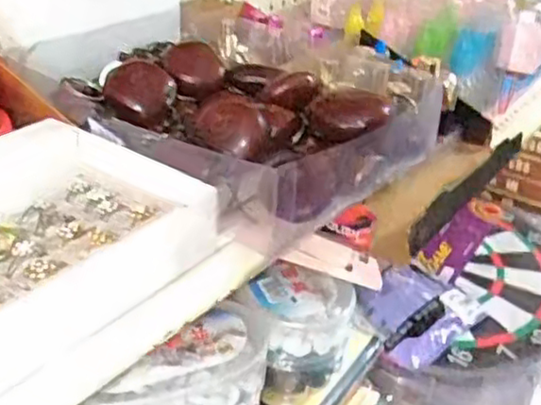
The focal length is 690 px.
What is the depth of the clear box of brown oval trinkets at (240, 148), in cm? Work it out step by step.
Endpoints: (55, 91), (430, 152)
True span ≈ 23.8 cm
Apparent span = √((430 − 55)² + (152 − 91)²) = 380 px
Distance from the camera = focal length × true span ÷ apparent span = 690 × 23.8 ÷ 380 = 43.2 cm
